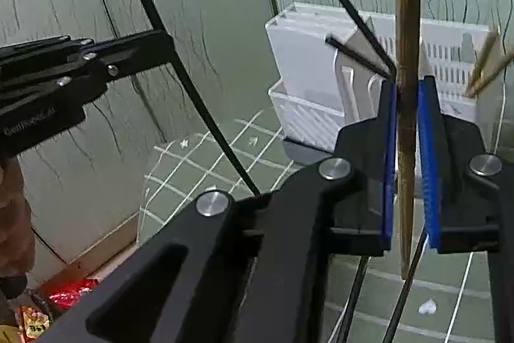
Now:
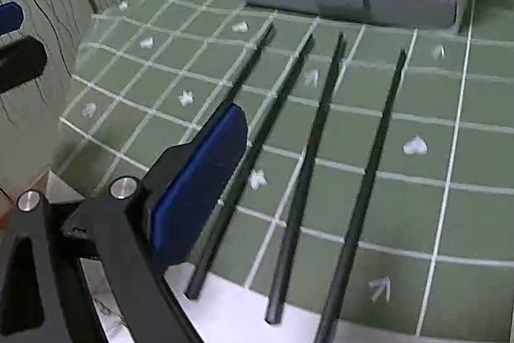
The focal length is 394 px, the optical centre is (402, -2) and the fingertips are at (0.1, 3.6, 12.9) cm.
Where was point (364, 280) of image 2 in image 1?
out of view
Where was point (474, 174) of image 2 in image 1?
[469, 330]
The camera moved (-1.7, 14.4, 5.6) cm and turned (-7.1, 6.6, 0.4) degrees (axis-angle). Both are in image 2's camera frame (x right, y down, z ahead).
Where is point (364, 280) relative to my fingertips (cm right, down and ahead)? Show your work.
Match in image 1: out of view, so can't triangulate
Depth by eye ≈ 17.3 cm
Right of the camera ≈ -2.1 cm
Down from the camera ≈ 15.3 cm
Offset = (right, down, depth) − fingertips = (-2.1, 15.3, 17.3) − (0.1, 3.6, 12.9) = (-2.2, 11.7, 4.4) cm
Between the fingers? no
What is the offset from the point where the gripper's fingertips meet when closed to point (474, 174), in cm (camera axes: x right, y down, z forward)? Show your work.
Match in image 1: (469, 330)
Lens distortion: too large to triangulate
Depth by eye ≈ 23.1 cm
Right of the camera ≈ 4.6 cm
Down from the camera ≈ 11.3 cm
Offset = (right, down, depth) − fingertips = (4.6, 11.3, 23.1) − (0.1, 3.6, 12.9) = (4.5, 7.7, 10.2) cm
Between the fingers? no
